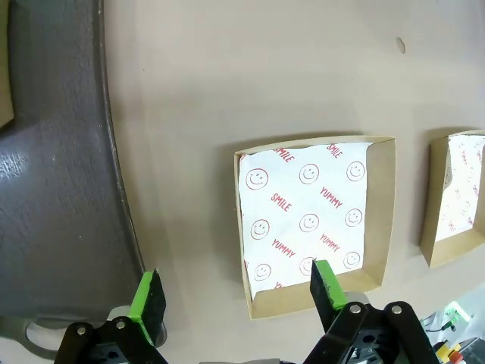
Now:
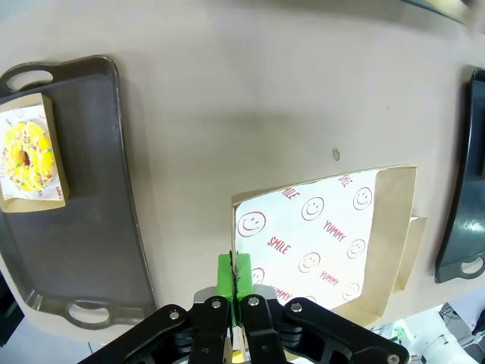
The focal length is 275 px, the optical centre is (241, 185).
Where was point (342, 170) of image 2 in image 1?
[412, 64]
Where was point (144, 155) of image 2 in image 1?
[130, 40]
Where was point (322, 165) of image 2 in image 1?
[389, 54]
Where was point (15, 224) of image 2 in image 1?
out of view
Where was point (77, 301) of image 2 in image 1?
[38, 316]
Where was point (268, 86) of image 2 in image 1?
out of view
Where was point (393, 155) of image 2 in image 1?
[456, 54]
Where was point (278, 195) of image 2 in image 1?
moved
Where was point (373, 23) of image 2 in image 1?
out of view
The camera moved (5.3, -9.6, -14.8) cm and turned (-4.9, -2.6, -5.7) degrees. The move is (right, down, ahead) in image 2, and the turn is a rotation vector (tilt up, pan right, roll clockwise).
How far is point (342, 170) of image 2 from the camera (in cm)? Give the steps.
Same point in image 1: (412, 64)
Lens distortion: too large to triangulate
Depth by eye ≈ 34.0 cm
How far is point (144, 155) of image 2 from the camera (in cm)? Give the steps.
Same point in image 1: (130, 40)
Lens distortion: too large to triangulate
Depth by eye ≈ 31.7 cm
